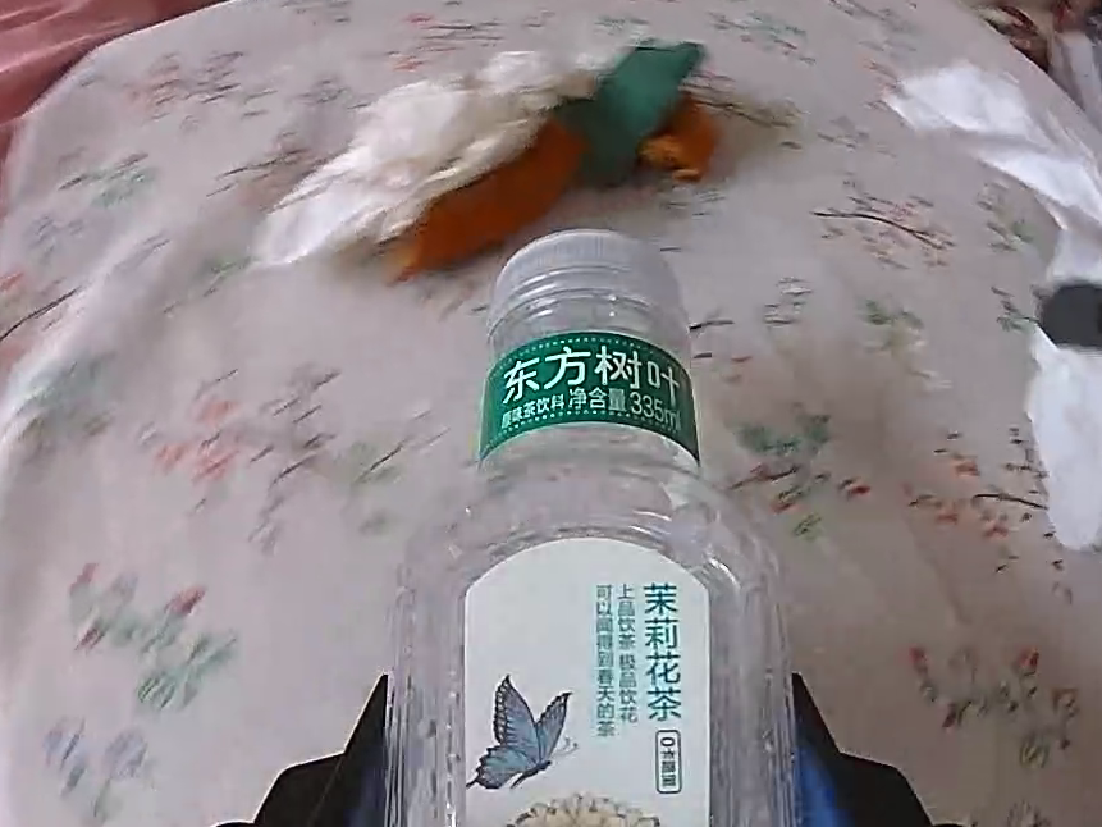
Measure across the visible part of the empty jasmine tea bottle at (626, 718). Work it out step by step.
Actual span: about 5.4 cm
Edge pixels: (389, 738), (792, 705)
Span in pixels = sqrt((792 - 389)^2 + (738 - 705)^2) = 404 px
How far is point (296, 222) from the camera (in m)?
0.233
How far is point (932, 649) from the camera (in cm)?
18.0
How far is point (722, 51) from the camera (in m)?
0.309
